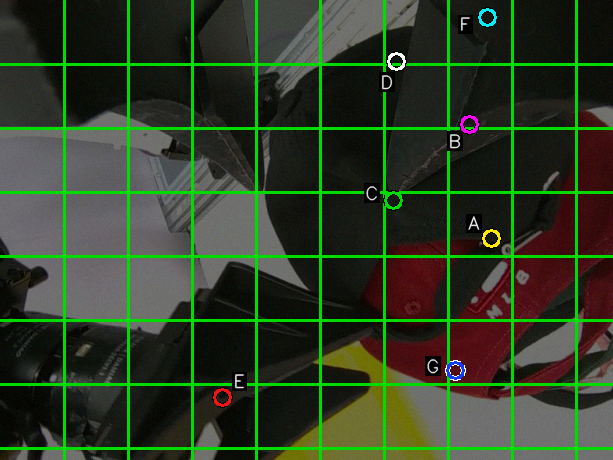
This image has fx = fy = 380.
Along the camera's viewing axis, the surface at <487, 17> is 71 millimetres out.
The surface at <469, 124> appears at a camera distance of 79 millimetres.
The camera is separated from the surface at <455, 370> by 198 millimetres.
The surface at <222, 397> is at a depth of 150 millimetres.
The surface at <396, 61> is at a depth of 165 millimetres.
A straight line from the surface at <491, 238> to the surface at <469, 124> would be 91 millimetres long.
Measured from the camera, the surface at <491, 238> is 155 millimetres away.
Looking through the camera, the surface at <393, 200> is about 161 millimetres away.
